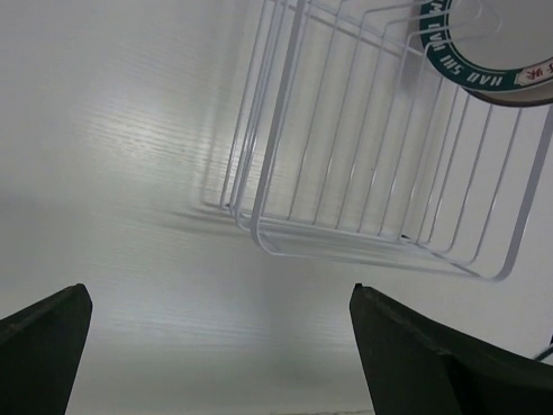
Prompt: With 10 cm more along my pointing direction, would I still be short of the rack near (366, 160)? Return JSON.
Response: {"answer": true}

Prompt: What is the separation between the fingertips and the plate near (505, 30)? Answer in cm. Return JSON.
Response: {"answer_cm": 42.8}

Prompt: Checking alignment with the rack: does the arm go left or right? Return JSON.
Response: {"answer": "right"}

